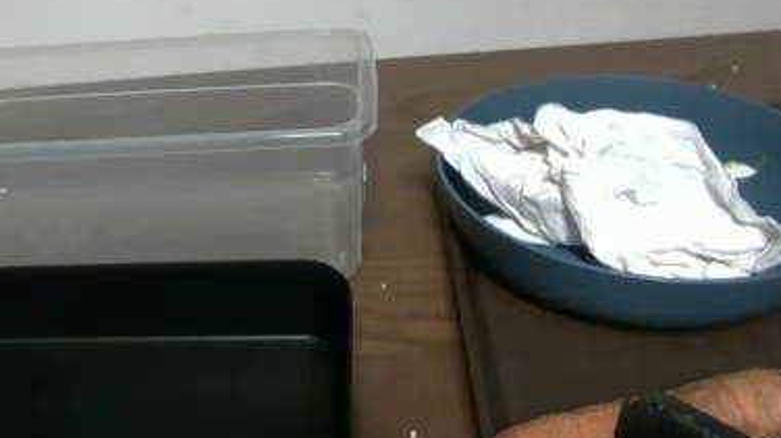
(1) Toward which side edge of the image should the white napkin located at (609, 181) be moved to line up with the gripper?
Solution: left
(2) Horizontal centring check: should the carrot located at (757, 399) move left or right, with the camera held still?
Solution: left
(3) If the gripper travels 12 cm the way it's pointing, do its fingertips pass the point level with the white napkin located at (609, 181)? Answer yes or no.
Solution: No.
(4) The white napkin located at (609, 181) is the goal: which vertical direction on screen gets the carrot located at (757, 399) there?
Solution: up
